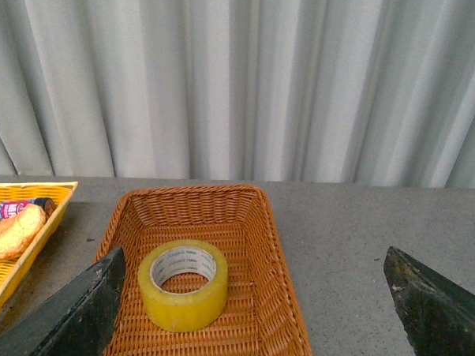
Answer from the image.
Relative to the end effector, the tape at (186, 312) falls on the left.
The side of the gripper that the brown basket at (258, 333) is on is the right.
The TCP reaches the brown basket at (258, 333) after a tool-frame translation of 3.4 centimetres to the right, 27.4 centimetres down and 15.9 centimetres forward.
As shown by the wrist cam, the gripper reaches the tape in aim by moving down.
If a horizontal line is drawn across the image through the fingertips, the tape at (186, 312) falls below it.
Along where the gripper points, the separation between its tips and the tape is 15.6 centimetres.
